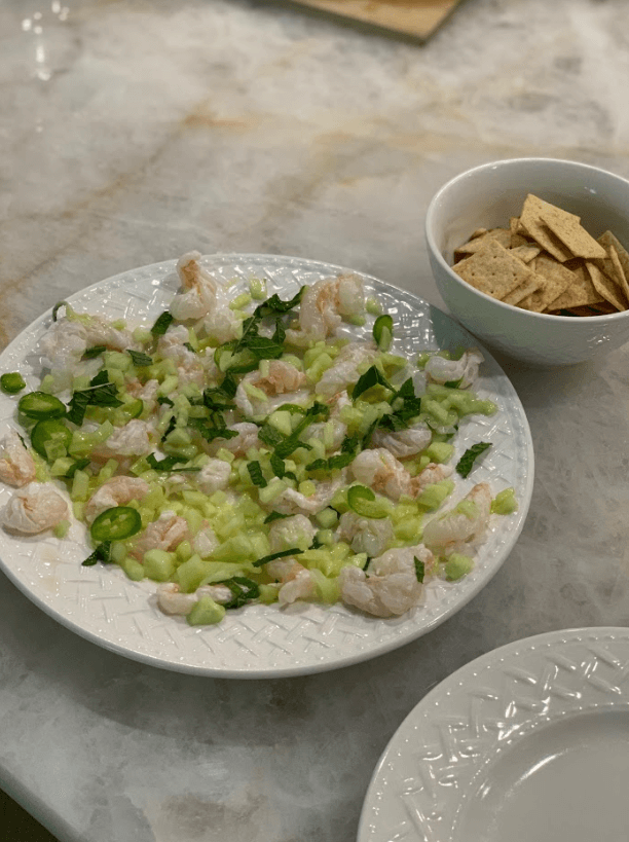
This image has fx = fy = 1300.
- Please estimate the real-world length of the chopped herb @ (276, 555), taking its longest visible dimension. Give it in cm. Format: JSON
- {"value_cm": 2.6}
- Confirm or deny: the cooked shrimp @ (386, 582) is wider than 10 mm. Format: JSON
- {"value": true}
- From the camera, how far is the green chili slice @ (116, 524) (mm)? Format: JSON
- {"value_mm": 686}
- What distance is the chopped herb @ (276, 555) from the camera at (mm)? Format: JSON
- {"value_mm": 669}
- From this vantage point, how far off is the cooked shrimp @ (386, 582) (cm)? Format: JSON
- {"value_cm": 64.2}
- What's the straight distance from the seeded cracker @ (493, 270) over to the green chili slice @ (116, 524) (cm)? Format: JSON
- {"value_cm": 27.7}
